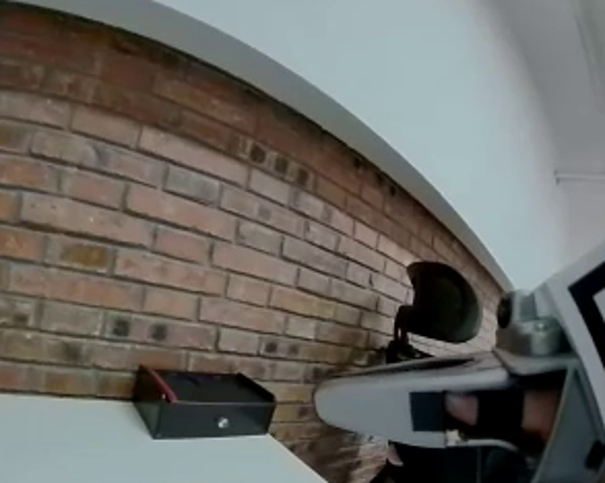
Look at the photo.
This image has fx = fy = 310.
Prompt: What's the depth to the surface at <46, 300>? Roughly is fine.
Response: It's roughly 15 inches from the lens.

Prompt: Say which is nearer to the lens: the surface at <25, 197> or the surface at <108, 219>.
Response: The surface at <25, 197>, it seems.

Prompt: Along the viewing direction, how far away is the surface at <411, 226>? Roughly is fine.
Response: Maybe 46 inches.

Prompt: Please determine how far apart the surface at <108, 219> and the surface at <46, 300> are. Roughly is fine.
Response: It's about 7 inches.

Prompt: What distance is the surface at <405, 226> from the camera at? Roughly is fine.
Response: Approximately 45 inches.

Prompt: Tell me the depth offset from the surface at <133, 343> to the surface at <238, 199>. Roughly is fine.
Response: Depth difference is 7 inches.

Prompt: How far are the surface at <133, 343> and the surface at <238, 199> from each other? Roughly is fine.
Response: 15 inches or so.

